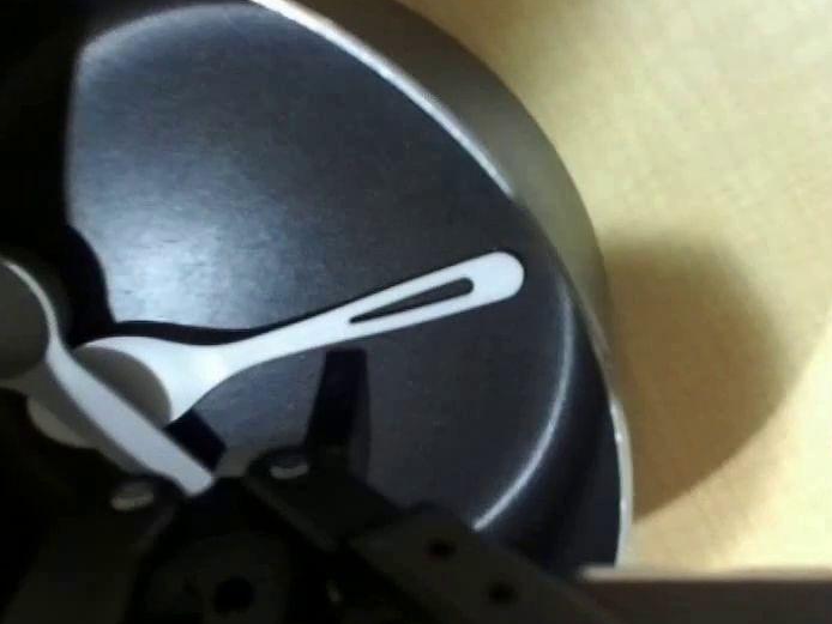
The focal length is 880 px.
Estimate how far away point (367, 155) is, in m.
0.228
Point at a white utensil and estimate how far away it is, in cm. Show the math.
Location: (161, 374)
Edge pixels: (112, 386), (510, 298)
Span in the image = sqrt((510 - 112)^2 + (386 - 298)^2) = 408 px
True span: about 11.9 cm
Depth = focal length * true span / span in the image = 880 * 11.9 / 408 = 25.7 cm
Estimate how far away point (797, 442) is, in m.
0.248
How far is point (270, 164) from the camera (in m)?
0.233
